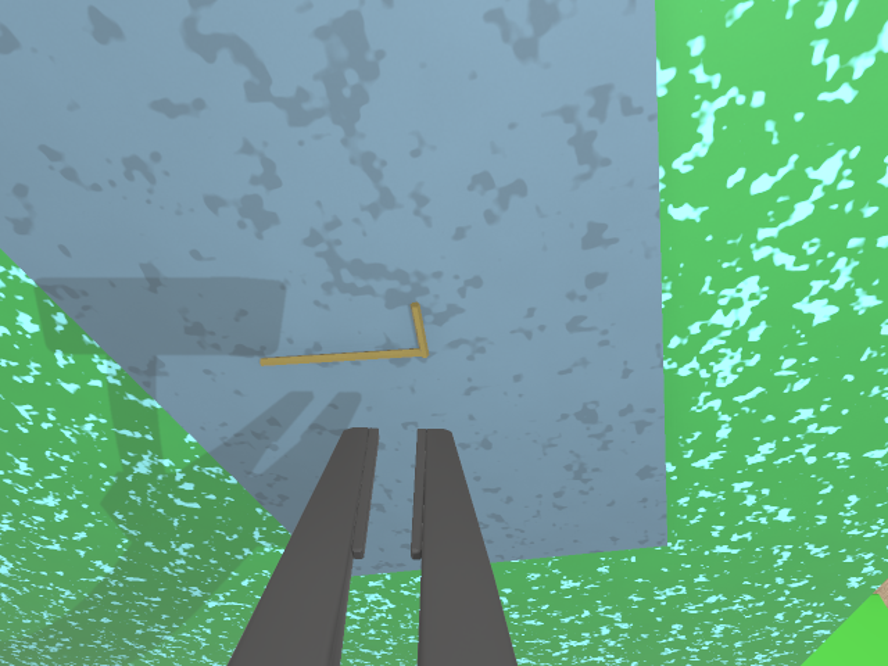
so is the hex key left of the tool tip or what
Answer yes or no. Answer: yes
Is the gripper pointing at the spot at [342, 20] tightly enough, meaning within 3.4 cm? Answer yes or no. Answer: no
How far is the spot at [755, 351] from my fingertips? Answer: About 14.2 cm straight-line.
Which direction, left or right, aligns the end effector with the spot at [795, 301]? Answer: Right!
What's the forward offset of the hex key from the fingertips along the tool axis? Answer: 5.8 cm ahead.
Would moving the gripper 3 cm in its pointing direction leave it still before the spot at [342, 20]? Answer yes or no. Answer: yes
